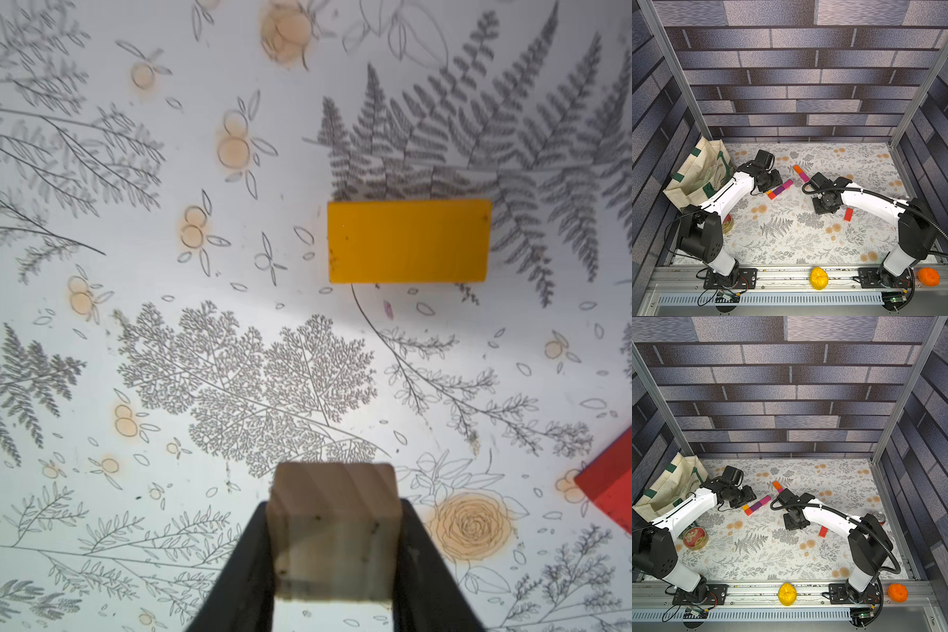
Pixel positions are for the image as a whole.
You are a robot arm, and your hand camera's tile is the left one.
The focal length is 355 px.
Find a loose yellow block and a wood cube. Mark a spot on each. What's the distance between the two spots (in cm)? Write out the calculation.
Loose yellow block: pixel (407, 240), depth ≈ 13.4 cm
Wood cube: pixel (333, 540), depth ≈ 7.8 cm
Offset in the image plane ≈ 7.9 cm
Depth offset = 13.4 - 7.8 = 5.6 cm
Distance = sqrt(offset in the image plane^2 + depth offset^2) = sqrt(7.9^2 + 5.6^2) = 9.7 cm
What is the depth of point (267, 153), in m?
0.142
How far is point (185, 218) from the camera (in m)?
0.150
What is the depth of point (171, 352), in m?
0.165
